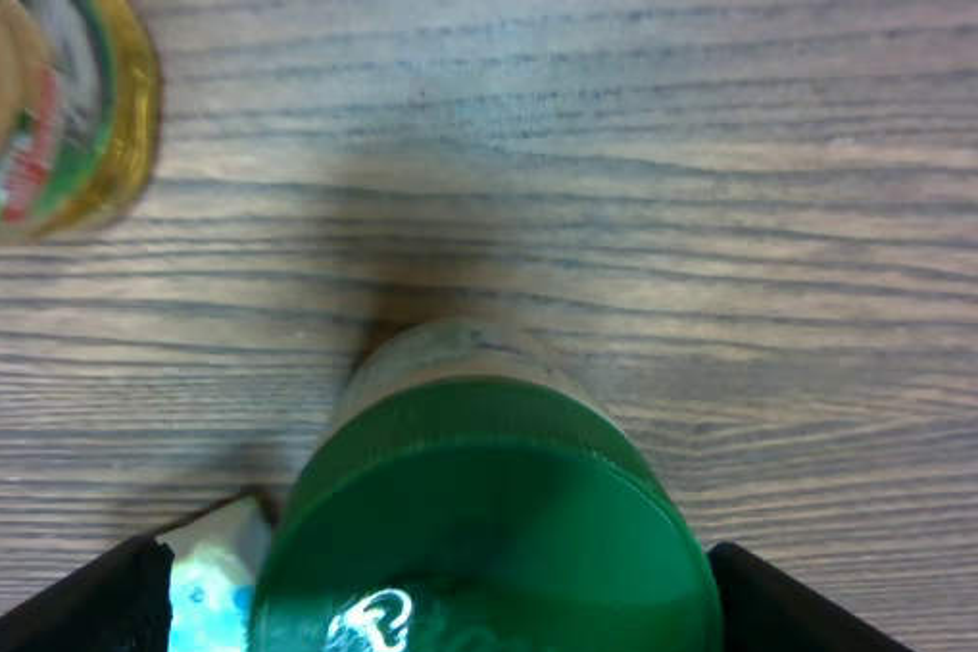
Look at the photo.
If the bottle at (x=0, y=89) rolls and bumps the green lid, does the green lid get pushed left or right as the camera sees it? Right.
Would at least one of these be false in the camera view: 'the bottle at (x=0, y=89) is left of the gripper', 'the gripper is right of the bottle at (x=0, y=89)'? No.
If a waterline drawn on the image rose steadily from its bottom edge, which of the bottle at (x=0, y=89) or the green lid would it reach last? The bottle.
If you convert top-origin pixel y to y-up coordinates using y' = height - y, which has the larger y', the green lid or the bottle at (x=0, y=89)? The bottle.
